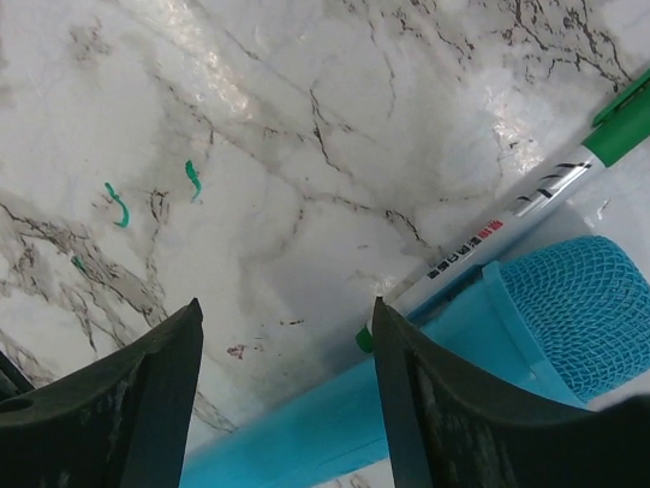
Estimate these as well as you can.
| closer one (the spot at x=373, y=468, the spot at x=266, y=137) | spot at x=266, y=137 |
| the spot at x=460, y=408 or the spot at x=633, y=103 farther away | spot at x=633, y=103 |
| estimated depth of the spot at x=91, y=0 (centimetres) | 15.8 |
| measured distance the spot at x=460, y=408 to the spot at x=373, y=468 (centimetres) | 15.7 |
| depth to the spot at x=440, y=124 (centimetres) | 15.5 |
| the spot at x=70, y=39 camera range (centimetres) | 16.4 |
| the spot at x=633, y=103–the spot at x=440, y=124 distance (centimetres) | 5.4 |
